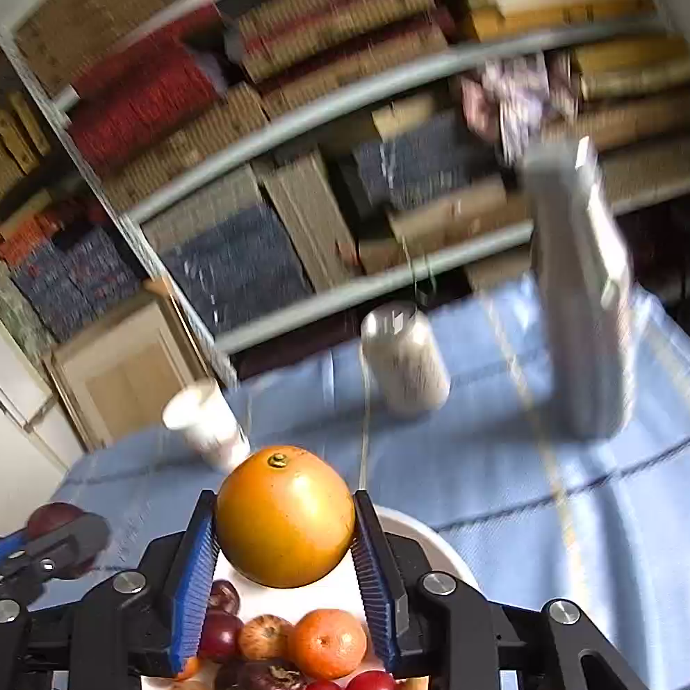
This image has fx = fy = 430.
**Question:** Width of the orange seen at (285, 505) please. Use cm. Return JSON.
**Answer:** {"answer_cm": 3.6}

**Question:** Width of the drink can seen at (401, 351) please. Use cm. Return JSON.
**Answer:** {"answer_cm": 6.4}

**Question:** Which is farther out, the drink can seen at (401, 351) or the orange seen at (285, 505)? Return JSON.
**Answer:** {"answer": "drink can"}

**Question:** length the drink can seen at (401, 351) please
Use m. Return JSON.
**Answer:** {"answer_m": 0.104}

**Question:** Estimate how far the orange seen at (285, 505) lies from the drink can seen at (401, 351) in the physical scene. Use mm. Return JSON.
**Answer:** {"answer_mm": 275}

